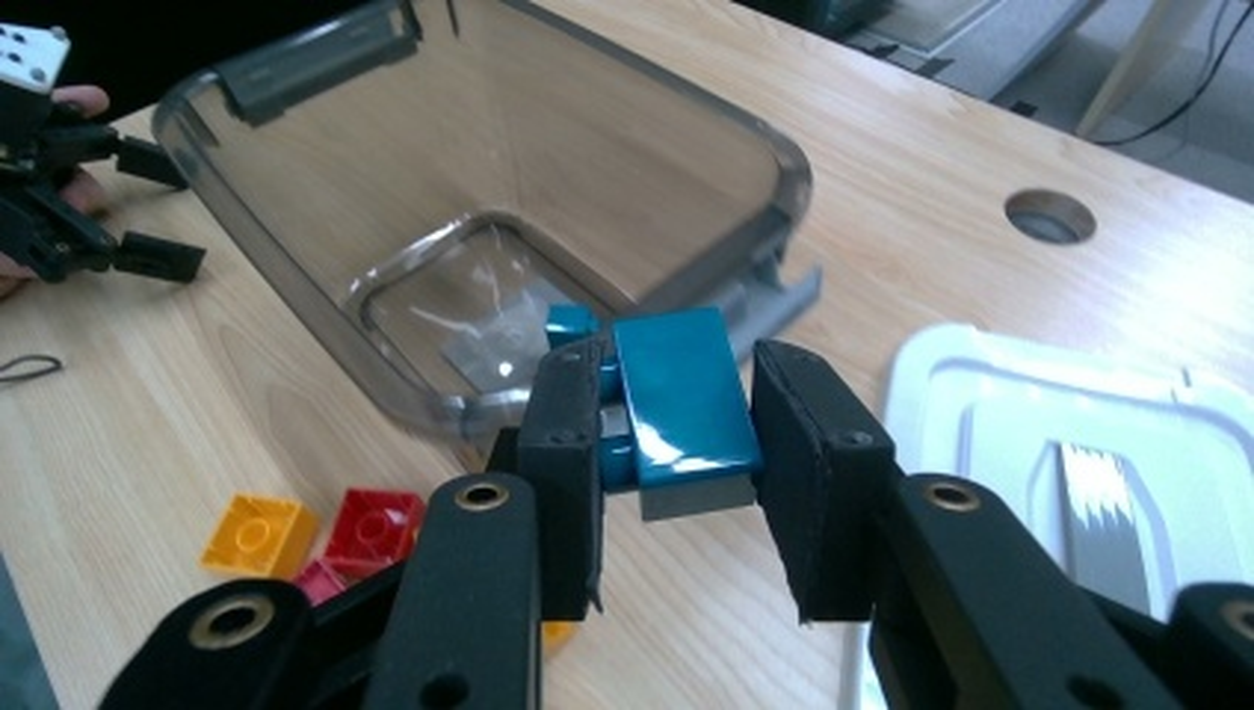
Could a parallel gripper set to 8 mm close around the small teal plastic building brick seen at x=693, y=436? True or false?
false
